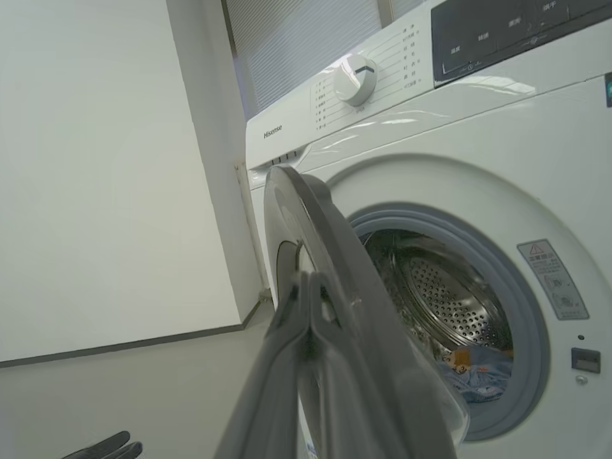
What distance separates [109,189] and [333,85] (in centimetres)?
153.5

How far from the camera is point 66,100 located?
1444mm

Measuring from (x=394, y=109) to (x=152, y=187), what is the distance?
1.457 meters

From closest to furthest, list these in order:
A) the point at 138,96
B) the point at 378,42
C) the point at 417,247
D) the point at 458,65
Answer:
the point at 458,65 < the point at 378,42 < the point at 417,247 < the point at 138,96

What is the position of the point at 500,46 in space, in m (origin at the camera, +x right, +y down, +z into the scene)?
(0.166, -0.156, 0.261)

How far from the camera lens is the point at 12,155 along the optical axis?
1515 millimetres

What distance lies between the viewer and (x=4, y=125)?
4.861 feet

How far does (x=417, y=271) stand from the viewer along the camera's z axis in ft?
1.394

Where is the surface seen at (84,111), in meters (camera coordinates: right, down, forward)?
(-1.072, -0.571, 1.455)

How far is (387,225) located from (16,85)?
1.975m

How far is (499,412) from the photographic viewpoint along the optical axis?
0.360 metres

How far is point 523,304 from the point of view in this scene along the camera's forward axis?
315mm

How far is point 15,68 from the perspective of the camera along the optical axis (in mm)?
1420

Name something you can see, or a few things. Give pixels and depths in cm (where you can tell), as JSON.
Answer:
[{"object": "white wall", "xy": [84, 160], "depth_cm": 150.2}, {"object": "clothes", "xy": [472, 376]}, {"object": "door", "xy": [338, 255]}]

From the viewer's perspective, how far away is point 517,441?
0.354 metres

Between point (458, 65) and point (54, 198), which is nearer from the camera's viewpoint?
point (458, 65)

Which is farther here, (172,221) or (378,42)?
(172,221)

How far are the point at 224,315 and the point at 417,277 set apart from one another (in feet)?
4.399
